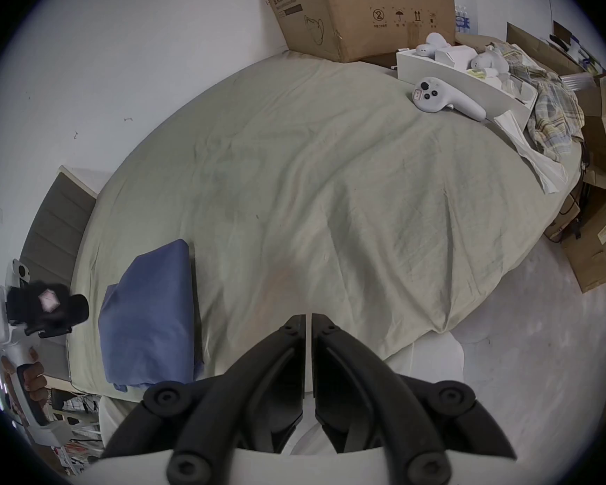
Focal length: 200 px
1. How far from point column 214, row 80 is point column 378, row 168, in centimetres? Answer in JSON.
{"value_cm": 103.8}
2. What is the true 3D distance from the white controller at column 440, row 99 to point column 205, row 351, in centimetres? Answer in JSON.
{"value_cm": 47.4}
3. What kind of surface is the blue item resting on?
It is resting on a bed-like surface covered with a wrinkled, pale greenish-beige sheet.
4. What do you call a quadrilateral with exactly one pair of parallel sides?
A trapezoid (or trapezium)
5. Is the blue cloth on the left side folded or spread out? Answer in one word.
Folded
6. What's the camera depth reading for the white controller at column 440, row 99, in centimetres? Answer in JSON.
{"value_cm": 21.0}
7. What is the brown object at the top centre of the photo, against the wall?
A cardboard box
